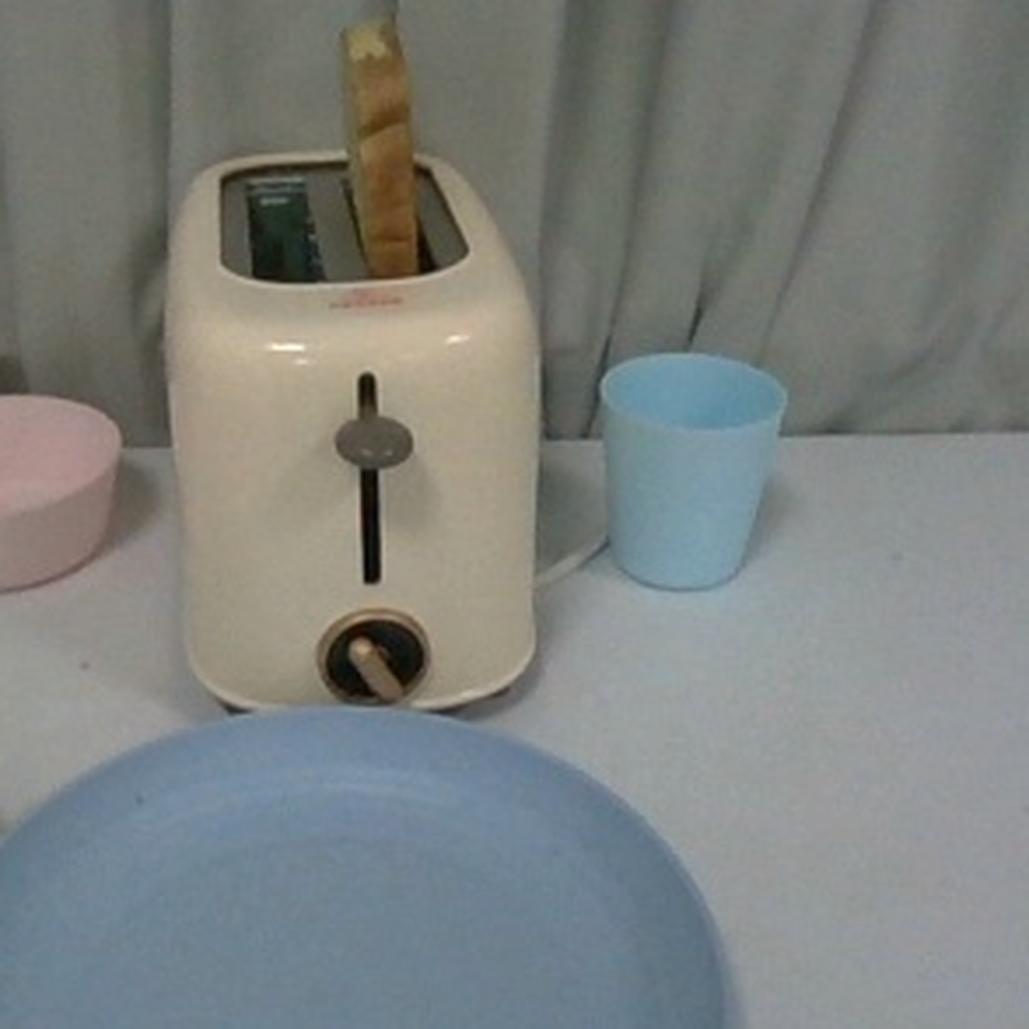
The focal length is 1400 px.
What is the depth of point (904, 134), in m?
0.63
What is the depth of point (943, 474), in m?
0.71
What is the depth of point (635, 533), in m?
0.61
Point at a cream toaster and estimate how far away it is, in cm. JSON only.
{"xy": [355, 414], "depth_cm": 45.7}
